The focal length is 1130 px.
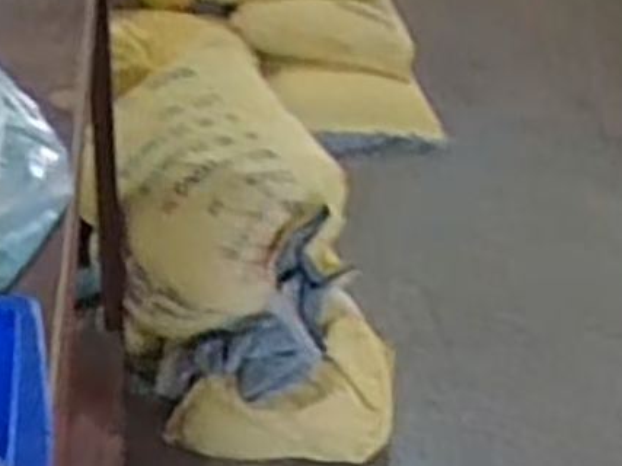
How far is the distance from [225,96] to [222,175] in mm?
225

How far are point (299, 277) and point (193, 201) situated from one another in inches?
7.76

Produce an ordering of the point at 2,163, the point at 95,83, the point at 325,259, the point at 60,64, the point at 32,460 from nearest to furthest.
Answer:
the point at 32,460 < the point at 2,163 < the point at 60,64 < the point at 95,83 < the point at 325,259

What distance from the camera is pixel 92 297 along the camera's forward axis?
2.006 metres

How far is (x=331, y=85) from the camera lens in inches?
108.53

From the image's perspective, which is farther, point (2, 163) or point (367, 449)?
point (367, 449)

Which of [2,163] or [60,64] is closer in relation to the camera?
[2,163]

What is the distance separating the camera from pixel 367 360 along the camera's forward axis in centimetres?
190.0

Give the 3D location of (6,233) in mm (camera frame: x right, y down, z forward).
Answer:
(-198, 1, 724)

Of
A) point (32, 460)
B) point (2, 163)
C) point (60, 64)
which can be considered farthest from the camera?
point (60, 64)

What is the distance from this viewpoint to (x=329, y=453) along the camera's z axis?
6.014 ft

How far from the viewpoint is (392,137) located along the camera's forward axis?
268.8 cm

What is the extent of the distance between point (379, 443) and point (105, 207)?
0.565 metres

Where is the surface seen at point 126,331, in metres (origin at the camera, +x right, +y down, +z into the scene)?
(-0.307, 0.164, 1.876)

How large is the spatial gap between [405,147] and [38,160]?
6.383 ft

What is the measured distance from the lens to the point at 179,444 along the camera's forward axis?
1.857 m

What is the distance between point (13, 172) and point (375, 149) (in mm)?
1925

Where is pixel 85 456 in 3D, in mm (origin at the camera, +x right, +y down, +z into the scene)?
(-314, 312, 1574)

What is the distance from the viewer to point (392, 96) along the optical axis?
2766 millimetres

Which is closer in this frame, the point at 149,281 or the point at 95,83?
the point at 95,83

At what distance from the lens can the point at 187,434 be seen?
6.032 ft

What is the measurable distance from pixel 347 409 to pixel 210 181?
418 mm

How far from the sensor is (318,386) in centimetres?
178.8
